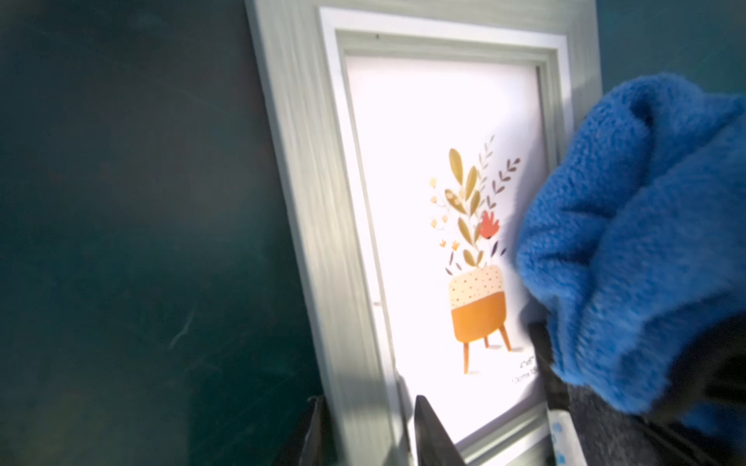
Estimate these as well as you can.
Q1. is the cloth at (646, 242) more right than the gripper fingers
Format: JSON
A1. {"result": true}

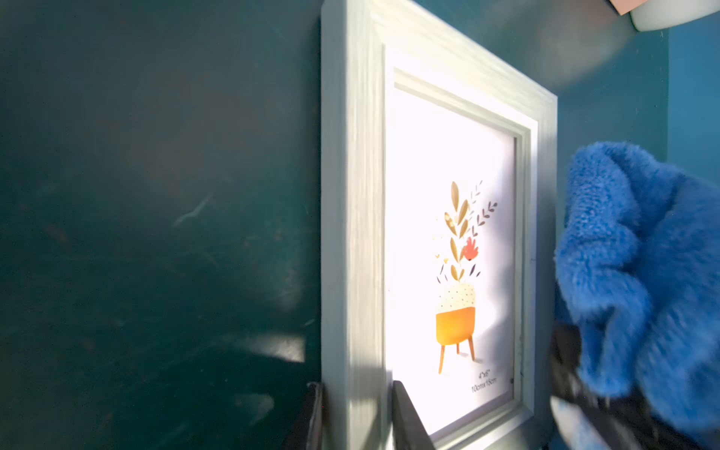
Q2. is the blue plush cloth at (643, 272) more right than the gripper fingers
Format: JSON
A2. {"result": true}

